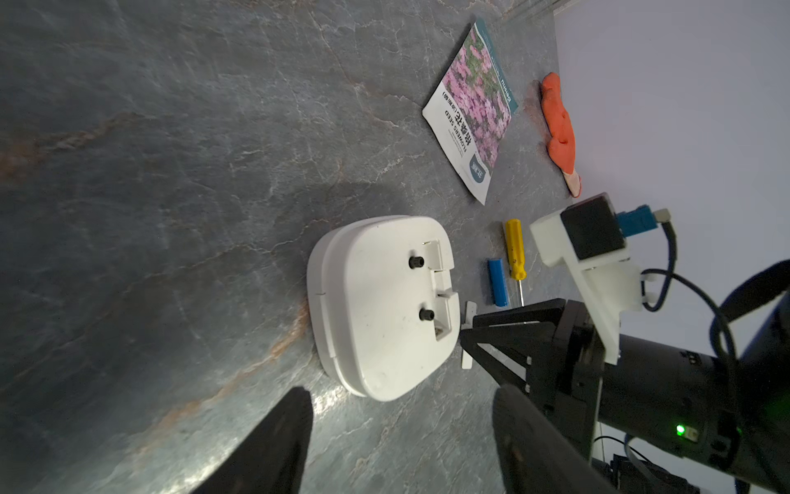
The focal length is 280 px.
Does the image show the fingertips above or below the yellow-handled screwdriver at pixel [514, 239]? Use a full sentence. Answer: In the image, the fingertips are below the yellow-handled screwdriver at pixel [514, 239].
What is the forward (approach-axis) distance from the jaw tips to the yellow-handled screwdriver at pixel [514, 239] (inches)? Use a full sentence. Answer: Only counting the approach direction, the yellow-handled screwdriver at pixel [514, 239] is forward of the fingertip plane by 8.9 inches.
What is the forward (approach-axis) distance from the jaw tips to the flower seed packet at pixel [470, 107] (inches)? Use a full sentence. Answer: Only counting the approach direction, the flower seed packet at pixel [470, 107] is forward of the fingertip plane by 9.4 inches.
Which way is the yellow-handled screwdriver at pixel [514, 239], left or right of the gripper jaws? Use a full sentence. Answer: Compared with the jaws, the yellow-handled screwdriver at pixel [514, 239] is off to the right.
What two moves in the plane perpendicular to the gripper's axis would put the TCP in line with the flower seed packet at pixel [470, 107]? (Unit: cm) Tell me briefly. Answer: Move 7.1 centimeters right and 7.7 centimeters up.
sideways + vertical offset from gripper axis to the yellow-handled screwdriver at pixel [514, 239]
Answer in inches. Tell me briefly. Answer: It's 5.3 inches right and 2.1 inches down.
